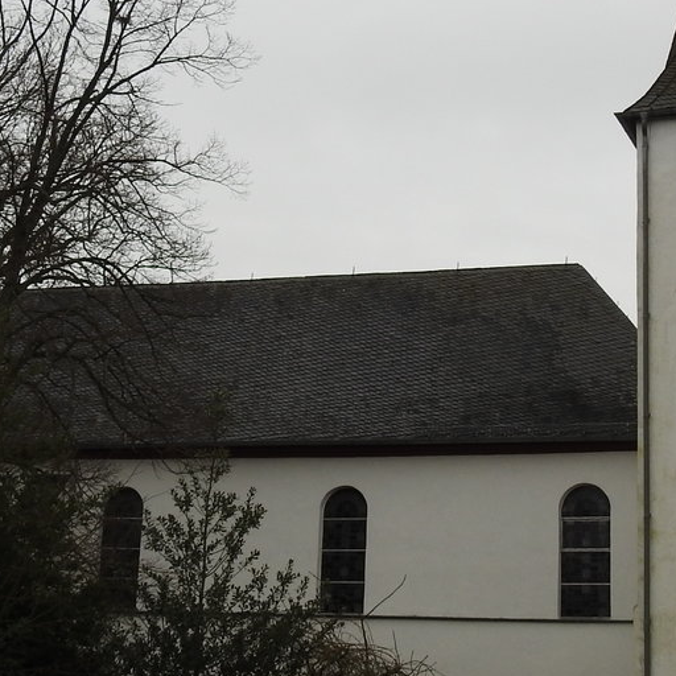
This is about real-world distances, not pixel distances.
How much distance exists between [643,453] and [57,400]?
993 centimetres

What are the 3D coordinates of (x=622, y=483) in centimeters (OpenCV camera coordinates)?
(402, 206, 2223)

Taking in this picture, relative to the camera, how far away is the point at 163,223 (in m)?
21.6

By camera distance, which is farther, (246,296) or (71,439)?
(246,296)

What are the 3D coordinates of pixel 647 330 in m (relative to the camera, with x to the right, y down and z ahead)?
(4.20, -0.10, 21.21)

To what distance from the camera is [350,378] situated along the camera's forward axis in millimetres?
25337

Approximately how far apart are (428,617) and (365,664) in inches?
198

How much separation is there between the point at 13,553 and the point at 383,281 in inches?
610

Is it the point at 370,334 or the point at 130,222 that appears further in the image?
the point at 370,334

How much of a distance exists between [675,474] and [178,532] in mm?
8688

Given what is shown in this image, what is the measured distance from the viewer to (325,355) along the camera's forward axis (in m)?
26.1

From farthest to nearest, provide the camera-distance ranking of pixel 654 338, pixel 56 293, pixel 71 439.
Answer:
pixel 56 293, pixel 654 338, pixel 71 439

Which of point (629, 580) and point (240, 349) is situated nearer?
point (629, 580)

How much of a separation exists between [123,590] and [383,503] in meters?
9.81

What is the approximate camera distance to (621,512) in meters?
22.1

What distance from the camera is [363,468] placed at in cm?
2388

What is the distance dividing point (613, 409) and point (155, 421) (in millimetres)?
6580

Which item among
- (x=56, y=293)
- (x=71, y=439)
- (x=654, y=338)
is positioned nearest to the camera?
(x=71, y=439)

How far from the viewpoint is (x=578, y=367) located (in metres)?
23.9

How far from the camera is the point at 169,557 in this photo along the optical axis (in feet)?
46.6

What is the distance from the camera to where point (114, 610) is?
13.5 m

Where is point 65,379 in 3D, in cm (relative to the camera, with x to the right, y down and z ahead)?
(-466, 70, 2713)

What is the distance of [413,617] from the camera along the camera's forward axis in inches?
902
